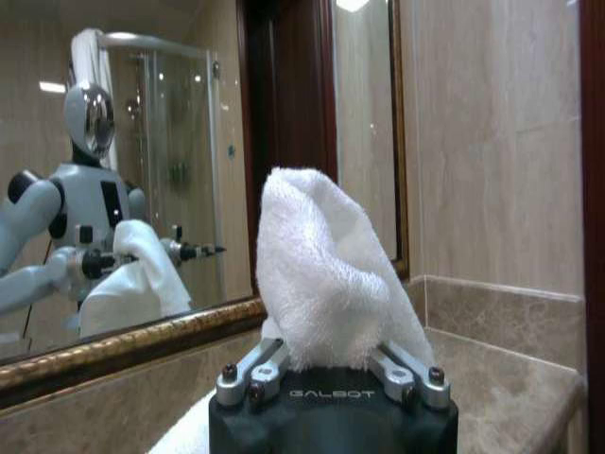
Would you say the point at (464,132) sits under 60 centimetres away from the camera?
No.
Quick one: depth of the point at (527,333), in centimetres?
72.2 centimetres.
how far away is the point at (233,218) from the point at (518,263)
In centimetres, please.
152.1 centimetres.
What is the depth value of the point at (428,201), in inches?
36.2 inches.
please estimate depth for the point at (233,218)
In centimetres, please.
191.0 centimetres.
